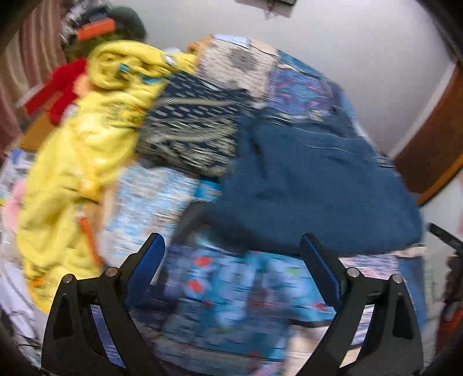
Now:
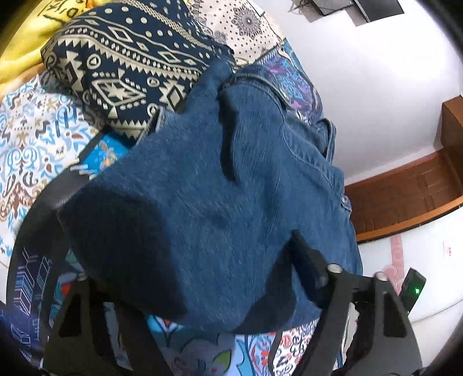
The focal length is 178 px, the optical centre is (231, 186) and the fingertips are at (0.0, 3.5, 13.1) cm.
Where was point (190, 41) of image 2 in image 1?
[217, 105]
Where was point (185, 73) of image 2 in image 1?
[228, 130]
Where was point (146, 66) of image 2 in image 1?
[204, 136]
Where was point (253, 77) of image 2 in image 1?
[262, 117]
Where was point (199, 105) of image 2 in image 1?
[244, 149]
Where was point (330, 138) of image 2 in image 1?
[342, 119]
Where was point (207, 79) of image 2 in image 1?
[243, 130]
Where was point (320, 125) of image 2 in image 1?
[331, 114]
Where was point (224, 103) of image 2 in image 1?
[254, 141]
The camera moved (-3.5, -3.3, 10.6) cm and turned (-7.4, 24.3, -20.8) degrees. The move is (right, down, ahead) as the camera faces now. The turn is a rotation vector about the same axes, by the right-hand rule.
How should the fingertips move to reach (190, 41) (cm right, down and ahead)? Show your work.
In image 1: (217, 105)
Lens distortion: too large to triangulate
Estimated depth ≈ 16.7 cm
Right of the camera ≈ -5.3 cm
Down from the camera ≈ -18.6 cm
Offset = (right, down, depth) - fingertips = (-5.3, -18.6, 16.7) - (0.0, 3.5, 13.1) = (-5.3, -22.1, 3.6) cm
Between the fingers? no
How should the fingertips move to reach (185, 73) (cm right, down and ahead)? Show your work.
In image 1: (228, 130)
Lens distortion: too large to triangulate
Estimated depth ≈ 14.8 cm
Right of the camera ≈ -4.6 cm
Down from the camera ≈ -11.3 cm
Offset = (right, down, depth) - fingertips = (-4.6, -11.3, 14.8) - (0.0, 3.5, 13.1) = (-4.6, -14.8, 1.7) cm
Between the fingers? no
